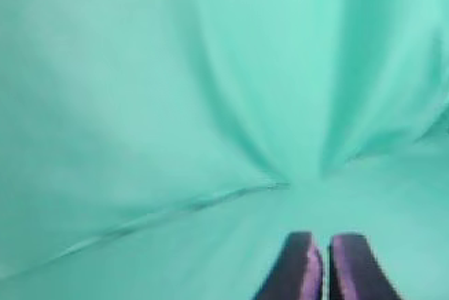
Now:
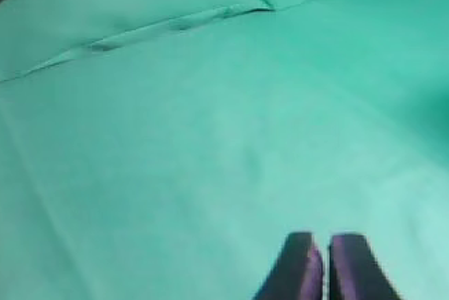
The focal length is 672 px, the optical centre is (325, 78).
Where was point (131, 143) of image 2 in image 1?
out of view
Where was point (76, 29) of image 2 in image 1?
[90, 220]
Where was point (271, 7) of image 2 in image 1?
[286, 182]
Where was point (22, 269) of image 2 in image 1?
out of view
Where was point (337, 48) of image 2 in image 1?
hidden
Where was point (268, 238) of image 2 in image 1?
out of view
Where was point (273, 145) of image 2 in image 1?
out of view
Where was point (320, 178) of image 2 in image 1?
out of view
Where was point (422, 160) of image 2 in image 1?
out of view
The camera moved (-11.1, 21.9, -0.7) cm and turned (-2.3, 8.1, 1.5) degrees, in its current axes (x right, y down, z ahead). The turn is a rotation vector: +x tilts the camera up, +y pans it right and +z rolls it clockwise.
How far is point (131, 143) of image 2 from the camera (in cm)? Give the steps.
In image 1: out of view, so can't triangulate
Depth: about 68.3 cm
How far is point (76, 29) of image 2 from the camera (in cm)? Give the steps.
In image 1: (90, 220)
Lens distortion: small
Without the rotation = (90, 220) rotated by (2.3, -8.1, -1.5) degrees = (-17, 208)
Disparity in y = 208 - 29 = 179 px
Pixels from centre = 208 - 78 = 130 px
Depth = (focal length * move down - pixels from centre * move ahead) / disparity = (672 * 21.9 - 130 * (-0.7)) / 179 = (14716.8 - (-91)) / 179 = 14807.8 / 179 = 82.7 cm
